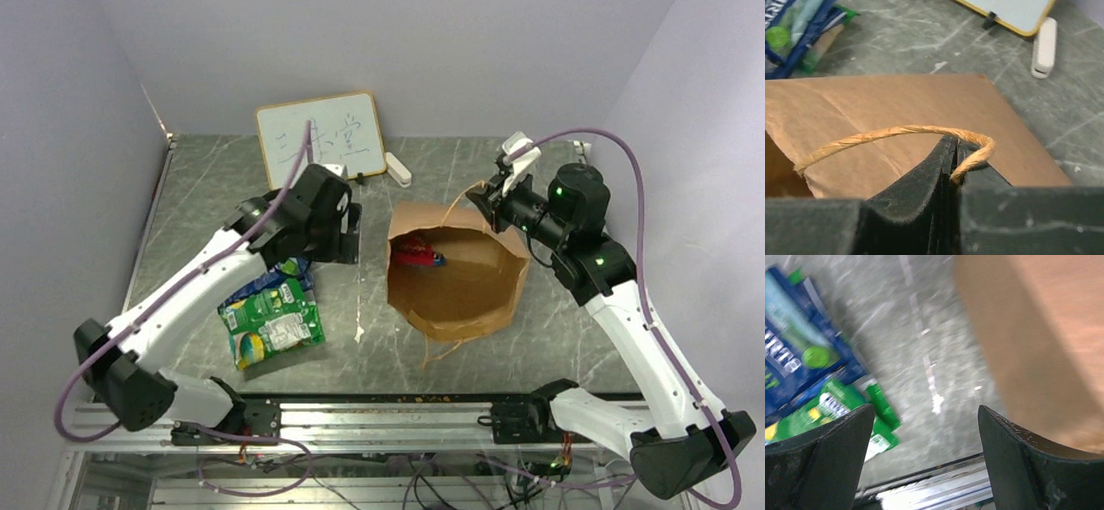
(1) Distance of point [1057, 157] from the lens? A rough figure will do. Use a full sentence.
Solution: From where the picture was taken, point [1057, 157] is about 49 centimetres away.
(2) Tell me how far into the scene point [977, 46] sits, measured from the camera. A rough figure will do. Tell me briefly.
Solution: From the lens, point [977, 46] is about 56 centimetres away.
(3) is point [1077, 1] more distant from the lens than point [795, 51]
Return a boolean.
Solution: True
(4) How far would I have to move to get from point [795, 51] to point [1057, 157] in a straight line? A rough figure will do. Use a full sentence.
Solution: Measured point to point, point [795, 51] and point [1057, 157] are 40 centimetres apart.
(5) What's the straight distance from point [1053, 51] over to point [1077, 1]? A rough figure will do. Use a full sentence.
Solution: The segment joining point [1053, 51] and point [1077, 1] has a length of 16 centimetres.
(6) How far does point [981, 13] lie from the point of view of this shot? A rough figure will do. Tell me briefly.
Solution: Point [981, 13] has a depth from the camera of 57 centimetres.
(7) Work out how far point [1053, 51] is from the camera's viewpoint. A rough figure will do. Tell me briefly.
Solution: The photo places point [1053, 51] at a depth of 52 centimetres.
